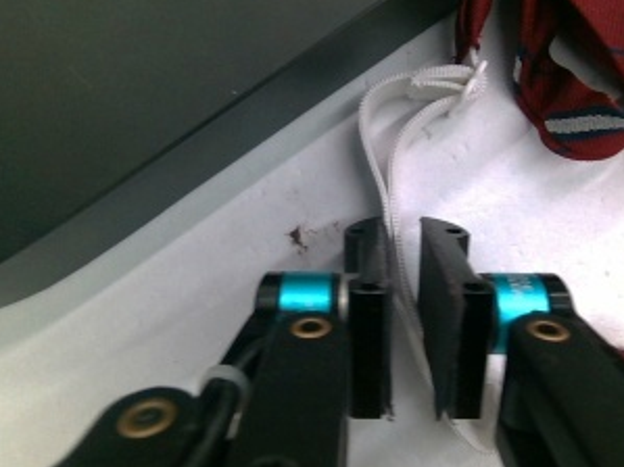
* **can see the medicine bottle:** No
* **the point at column 416, row 15 range from camera:** 101 mm
